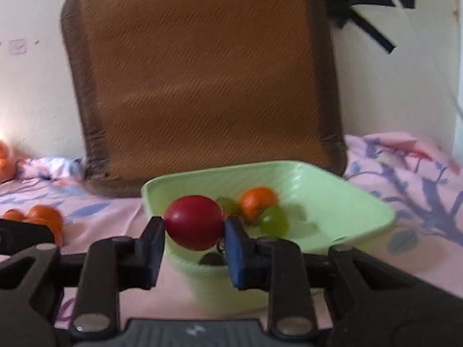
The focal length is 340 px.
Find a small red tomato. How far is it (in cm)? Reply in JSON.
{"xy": [194, 219], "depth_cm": 14.0}
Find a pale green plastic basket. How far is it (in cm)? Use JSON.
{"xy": [327, 210], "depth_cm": 29.5}
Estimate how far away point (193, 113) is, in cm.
48.2
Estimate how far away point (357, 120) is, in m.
0.487
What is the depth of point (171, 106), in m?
0.483
